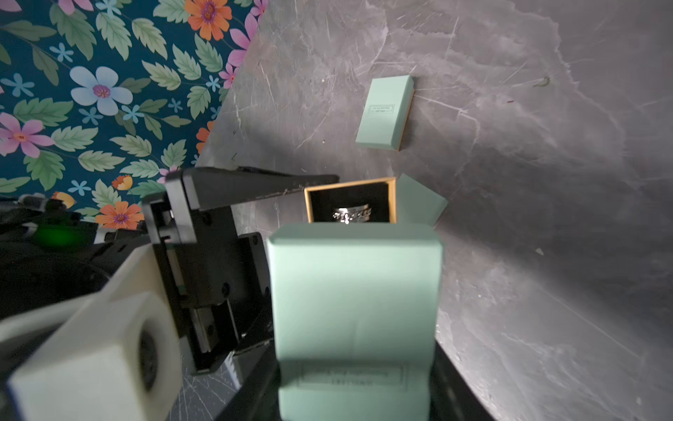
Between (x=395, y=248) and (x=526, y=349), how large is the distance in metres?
0.206

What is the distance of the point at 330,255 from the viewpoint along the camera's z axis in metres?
0.070

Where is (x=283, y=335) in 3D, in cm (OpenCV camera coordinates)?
(-2.0, 3.8, 7.4)

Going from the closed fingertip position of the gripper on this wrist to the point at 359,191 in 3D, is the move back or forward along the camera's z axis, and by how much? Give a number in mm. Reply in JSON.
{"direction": "forward", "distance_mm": 44}

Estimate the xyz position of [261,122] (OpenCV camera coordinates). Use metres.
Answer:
(-0.167, -0.153, 0.467)

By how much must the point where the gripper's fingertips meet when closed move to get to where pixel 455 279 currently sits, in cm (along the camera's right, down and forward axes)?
(10.5, 1.6, 13.6)

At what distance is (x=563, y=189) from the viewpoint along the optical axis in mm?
200

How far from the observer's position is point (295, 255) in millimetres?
70

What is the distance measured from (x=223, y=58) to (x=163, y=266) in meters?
0.623

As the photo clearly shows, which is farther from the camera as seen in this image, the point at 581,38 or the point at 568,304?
the point at 581,38

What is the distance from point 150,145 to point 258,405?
0.716 metres

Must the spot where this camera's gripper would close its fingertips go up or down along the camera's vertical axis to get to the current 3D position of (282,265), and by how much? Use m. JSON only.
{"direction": "up", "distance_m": 0.034}

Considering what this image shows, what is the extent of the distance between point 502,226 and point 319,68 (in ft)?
1.163

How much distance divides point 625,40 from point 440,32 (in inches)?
6.53

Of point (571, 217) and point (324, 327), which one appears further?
point (571, 217)

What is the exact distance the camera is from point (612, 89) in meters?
0.195

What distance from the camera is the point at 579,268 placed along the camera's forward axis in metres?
0.185

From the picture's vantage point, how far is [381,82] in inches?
11.44

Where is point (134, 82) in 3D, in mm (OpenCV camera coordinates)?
(-460, -247, 512)

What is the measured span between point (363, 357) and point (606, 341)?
21.1cm

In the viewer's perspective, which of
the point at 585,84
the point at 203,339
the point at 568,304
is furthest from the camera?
the point at 585,84

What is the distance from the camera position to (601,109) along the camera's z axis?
0.197 metres

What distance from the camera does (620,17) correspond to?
20.1 centimetres

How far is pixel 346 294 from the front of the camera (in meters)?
0.072

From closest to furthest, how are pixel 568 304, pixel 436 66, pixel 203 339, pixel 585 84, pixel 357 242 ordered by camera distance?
pixel 357 242
pixel 203 339
pixel 568 304
pixel 585 84
pixel 436 66

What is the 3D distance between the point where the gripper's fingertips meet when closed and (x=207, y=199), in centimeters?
9.8

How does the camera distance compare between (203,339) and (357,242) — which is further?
(203,339)
